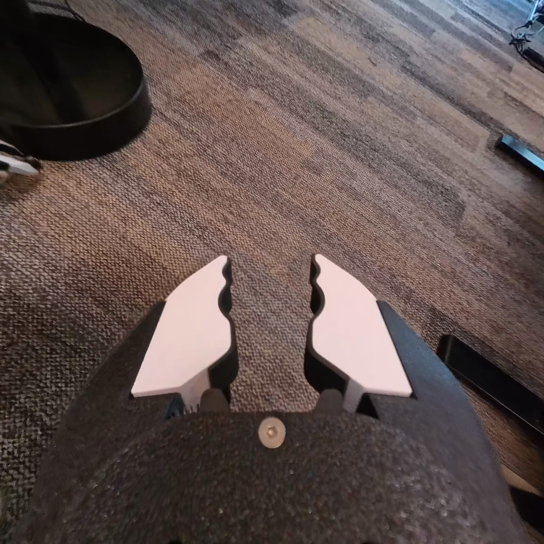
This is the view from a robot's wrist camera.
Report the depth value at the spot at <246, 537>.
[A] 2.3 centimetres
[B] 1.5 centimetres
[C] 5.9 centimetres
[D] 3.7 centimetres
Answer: D
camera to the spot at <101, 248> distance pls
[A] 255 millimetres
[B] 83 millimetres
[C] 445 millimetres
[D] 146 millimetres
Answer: C
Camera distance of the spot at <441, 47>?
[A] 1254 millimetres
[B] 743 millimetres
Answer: A
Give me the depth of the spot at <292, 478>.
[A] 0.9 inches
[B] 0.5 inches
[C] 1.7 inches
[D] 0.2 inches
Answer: C
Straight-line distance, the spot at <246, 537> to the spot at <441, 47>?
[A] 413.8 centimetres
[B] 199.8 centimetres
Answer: B
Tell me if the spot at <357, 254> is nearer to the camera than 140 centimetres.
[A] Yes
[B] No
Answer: A
